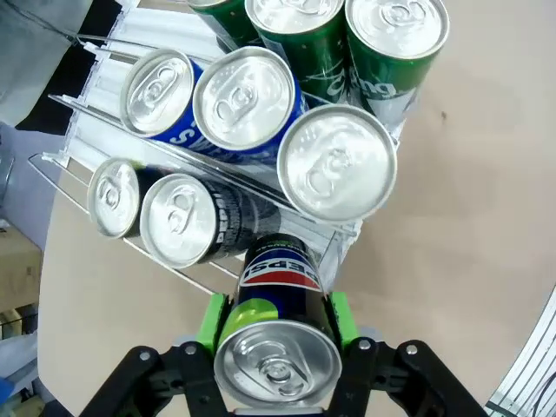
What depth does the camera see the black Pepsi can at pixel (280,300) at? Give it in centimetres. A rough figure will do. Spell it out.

twelve centimetres

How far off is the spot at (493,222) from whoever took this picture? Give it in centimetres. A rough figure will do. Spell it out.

twenty-four centimetres

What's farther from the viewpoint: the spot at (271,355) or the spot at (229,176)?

the spot at (229,176)

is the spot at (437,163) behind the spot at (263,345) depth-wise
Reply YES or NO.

YES

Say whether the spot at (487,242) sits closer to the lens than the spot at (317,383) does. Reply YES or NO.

NO

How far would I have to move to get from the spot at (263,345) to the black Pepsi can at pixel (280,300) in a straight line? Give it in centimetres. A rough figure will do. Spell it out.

two centimetres

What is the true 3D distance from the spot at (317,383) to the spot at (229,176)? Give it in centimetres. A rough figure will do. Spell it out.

twenty-one centimetres

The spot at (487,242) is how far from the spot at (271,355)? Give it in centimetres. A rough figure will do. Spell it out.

twenty-four centimetres

